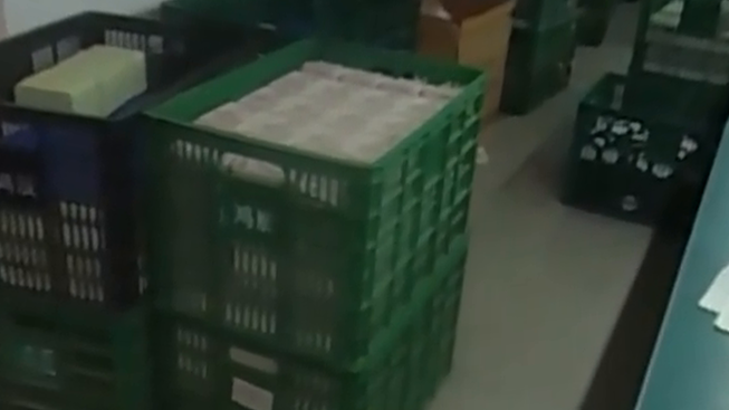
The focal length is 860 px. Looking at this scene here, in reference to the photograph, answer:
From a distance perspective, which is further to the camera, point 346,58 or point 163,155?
point 346,58

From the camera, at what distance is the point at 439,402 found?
1.932m

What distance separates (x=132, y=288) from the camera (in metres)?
1.607

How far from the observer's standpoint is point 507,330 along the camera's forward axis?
2168mm

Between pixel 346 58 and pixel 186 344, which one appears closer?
pixel 186 344

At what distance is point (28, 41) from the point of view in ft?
6.132

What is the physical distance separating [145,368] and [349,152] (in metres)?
0.609

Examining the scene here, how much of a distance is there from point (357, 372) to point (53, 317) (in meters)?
0.612

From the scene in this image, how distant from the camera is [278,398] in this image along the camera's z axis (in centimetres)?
162.6

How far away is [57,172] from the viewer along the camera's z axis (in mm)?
1523

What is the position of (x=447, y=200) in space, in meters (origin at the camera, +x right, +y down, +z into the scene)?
(0.168, -0.009, 1.741)

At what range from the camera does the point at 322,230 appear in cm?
142.3

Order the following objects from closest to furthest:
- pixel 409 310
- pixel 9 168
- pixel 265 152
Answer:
pixel 265 152 → pixel 9 168 → pixel 409 310

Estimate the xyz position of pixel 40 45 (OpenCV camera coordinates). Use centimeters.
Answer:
(-70.2, -34.6, 188.0)

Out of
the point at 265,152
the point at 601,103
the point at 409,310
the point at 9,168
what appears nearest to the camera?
the point at 265,152

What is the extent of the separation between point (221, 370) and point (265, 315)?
0.170 meters

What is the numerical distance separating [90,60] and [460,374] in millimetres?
1088

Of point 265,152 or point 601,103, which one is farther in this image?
point 601,103

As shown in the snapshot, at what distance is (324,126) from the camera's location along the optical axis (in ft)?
5.157

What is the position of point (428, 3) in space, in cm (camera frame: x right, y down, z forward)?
(21.1, -66.6, 284.6)

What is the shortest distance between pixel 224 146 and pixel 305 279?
26.3 cm

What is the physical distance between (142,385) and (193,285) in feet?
0.952

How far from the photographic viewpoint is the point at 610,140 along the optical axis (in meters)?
2.687
